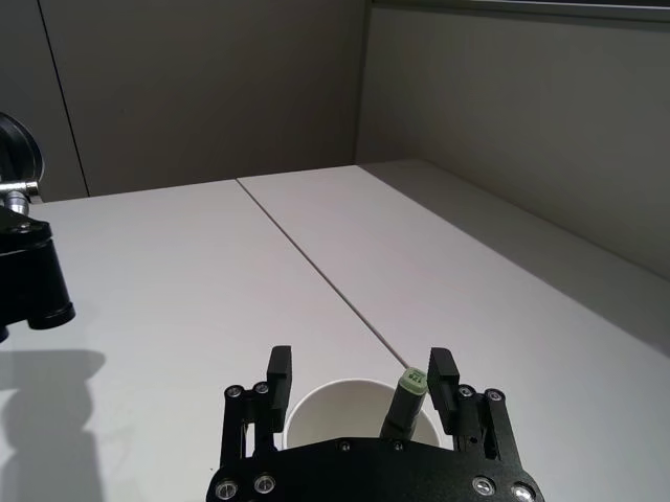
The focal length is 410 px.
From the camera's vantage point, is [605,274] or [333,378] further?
[605,274]

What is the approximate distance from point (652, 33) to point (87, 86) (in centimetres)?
136.8

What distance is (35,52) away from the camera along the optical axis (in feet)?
3.673

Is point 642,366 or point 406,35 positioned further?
point 406,35

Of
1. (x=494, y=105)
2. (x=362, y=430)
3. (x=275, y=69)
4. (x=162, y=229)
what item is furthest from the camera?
(x=275, y=69)

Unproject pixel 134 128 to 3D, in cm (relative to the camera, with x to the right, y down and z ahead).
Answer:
(-66.2, -40.7, 133.4)

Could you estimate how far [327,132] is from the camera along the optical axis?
1.724 m

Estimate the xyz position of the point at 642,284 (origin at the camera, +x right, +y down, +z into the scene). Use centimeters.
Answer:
(48.9, 5.2, 65.3)

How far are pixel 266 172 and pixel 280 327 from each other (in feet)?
4.168

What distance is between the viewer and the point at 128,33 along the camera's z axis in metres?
1.201

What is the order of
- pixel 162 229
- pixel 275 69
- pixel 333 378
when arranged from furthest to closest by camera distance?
pixel 275 69
pixel 162 229
pixel 333 378

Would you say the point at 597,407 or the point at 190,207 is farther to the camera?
the point at 190,207

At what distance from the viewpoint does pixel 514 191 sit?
88.2cm

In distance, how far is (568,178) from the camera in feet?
2.535

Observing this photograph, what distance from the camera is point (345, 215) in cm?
75.1

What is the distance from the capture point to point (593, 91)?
70.0cm

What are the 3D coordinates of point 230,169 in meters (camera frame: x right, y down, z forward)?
(-0.409, -0.318, 1.583)

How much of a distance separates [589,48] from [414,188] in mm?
392

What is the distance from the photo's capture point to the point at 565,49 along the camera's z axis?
0.719m

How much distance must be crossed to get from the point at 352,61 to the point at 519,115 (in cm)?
97.9

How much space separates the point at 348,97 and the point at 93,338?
1.476 metres

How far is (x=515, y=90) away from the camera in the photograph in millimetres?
821

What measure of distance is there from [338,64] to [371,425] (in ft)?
5.130
